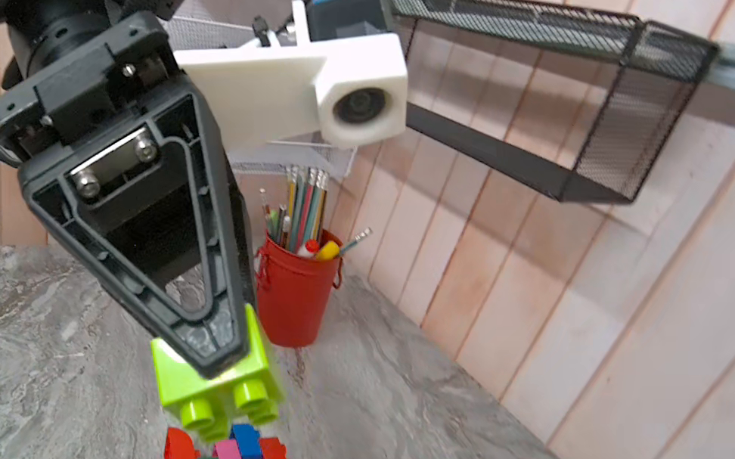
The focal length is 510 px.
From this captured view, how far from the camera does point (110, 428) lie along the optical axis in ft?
1.337

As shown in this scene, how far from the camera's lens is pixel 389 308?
749 millimetres

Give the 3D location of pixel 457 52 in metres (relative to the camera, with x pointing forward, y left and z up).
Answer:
(0.688, -0.100, 0.204)

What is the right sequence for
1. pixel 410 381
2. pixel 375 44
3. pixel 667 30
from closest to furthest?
pixel 375 44, pixel 667 30, pixel 410 381

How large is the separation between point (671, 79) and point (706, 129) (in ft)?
0.206

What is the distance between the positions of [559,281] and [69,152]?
1.892 ft

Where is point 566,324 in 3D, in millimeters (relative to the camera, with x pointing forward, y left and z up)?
(632, -203, -97)

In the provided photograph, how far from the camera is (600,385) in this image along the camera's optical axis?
0.605 m

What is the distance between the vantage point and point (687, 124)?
557 millimetres

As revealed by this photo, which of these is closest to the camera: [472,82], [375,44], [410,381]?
[375,44]

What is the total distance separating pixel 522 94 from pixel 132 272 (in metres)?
0.580

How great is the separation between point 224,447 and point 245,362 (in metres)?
0.304

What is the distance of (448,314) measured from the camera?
0.743 meters

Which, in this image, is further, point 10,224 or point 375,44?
point 10,224

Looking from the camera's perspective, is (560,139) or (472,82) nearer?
(560,139)

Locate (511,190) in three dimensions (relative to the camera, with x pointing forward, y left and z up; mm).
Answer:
(683, -160, 43)

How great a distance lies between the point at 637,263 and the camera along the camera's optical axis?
1.919ft

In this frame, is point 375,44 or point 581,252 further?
point 581,252

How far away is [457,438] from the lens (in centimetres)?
56.6

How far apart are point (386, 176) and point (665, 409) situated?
434 millimetres

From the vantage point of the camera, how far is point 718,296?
54.0 centimetres

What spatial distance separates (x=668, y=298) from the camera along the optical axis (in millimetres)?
567

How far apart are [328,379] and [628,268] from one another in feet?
1.034
